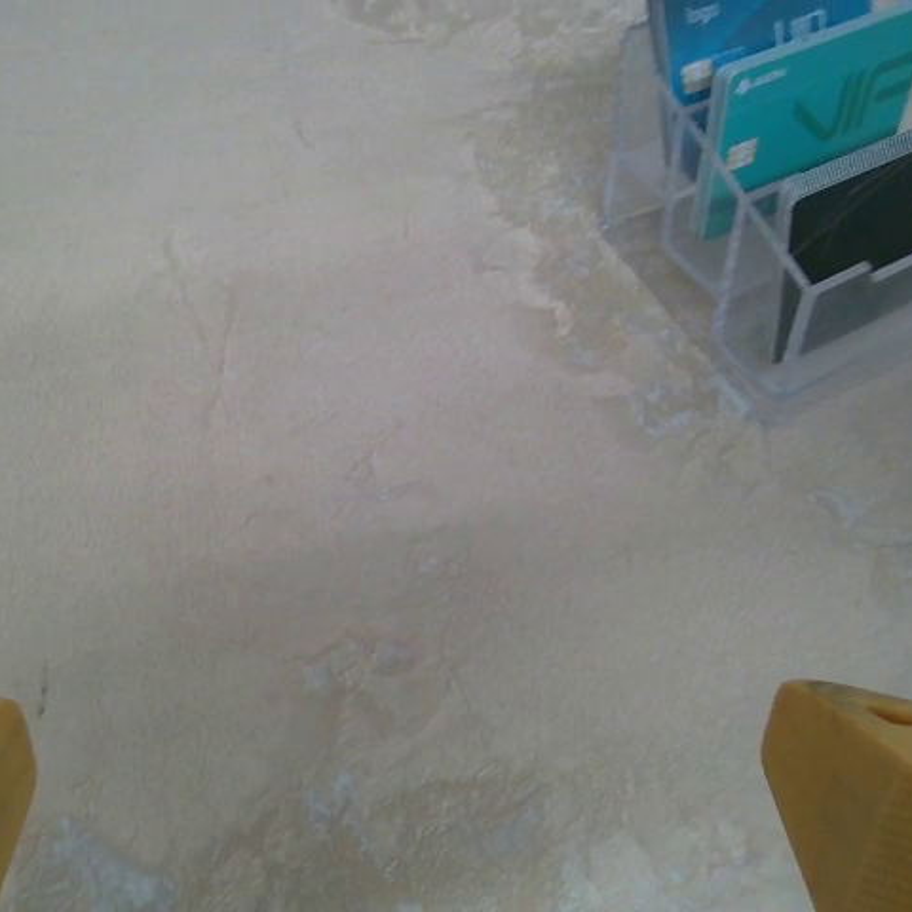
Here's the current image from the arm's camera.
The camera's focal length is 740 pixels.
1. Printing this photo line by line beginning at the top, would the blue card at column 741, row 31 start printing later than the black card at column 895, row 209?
no
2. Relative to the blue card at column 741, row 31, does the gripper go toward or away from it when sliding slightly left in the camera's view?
away from
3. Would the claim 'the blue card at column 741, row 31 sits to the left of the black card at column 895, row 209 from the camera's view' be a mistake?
no
